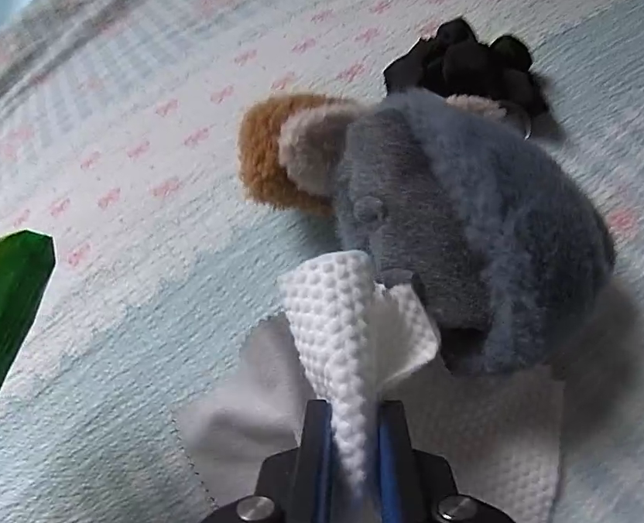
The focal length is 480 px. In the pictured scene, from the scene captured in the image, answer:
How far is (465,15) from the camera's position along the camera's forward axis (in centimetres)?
26.9

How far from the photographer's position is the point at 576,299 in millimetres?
123

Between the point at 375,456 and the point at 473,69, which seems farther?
the point at 473,69

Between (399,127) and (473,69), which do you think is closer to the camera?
(399,127)

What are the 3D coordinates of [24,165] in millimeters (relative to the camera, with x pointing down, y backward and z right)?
(-78, -311, -230)

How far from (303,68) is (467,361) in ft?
0.71

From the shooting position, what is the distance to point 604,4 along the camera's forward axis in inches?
9.97

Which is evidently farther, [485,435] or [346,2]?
[346,2]

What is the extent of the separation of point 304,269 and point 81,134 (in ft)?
0.87

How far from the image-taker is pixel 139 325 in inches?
8.22

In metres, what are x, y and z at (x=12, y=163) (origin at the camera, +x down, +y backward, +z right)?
(-0.083, -0.320, -0.250)

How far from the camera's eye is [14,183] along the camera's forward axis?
30.3 centimetres

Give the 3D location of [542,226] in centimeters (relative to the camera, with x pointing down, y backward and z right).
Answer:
(-1.0, -12.1, 6.0)

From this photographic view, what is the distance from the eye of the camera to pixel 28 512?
169 millimetres

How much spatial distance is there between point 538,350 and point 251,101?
0.713ft

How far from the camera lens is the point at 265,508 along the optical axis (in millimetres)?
73

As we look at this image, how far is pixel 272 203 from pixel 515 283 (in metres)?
0.11

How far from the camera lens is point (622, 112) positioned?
0.669 ft

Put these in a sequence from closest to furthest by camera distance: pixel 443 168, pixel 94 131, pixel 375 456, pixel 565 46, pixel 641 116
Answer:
pixel 375 456 < pixel 443 168 < pixel 641 116 < pixel 565 46 < pixel 94 131

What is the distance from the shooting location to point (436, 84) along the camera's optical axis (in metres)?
0.22

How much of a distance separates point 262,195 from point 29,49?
40.1cm

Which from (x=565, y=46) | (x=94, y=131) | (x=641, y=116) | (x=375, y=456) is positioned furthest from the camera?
(x=94, y=131)

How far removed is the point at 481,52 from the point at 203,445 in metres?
0.21
